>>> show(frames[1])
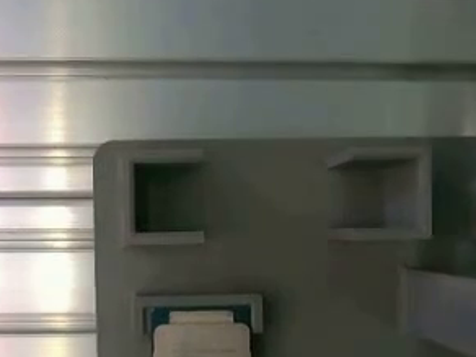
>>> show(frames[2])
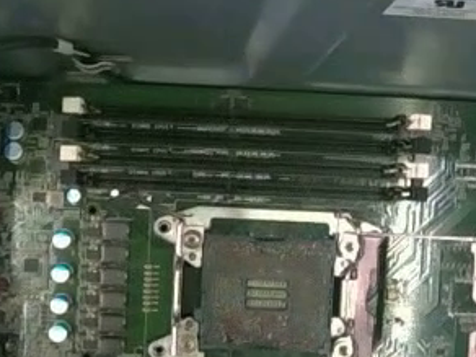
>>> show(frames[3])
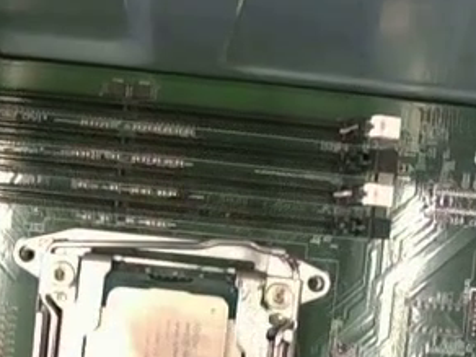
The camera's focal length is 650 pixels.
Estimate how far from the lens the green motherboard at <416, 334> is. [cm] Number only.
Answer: 21.7
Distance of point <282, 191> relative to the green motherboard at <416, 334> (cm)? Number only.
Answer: 6.6
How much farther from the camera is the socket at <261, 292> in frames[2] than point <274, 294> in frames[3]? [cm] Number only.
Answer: 8.3
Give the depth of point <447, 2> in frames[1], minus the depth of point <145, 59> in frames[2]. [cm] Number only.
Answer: 6.4
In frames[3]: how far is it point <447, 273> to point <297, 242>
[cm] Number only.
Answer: 5.1
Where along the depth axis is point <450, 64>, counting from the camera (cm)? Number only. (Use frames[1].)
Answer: 32.5
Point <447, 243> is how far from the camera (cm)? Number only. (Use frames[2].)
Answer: 30.4
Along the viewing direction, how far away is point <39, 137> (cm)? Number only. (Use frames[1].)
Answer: 29.6
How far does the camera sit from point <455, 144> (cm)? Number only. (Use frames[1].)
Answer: 31.6
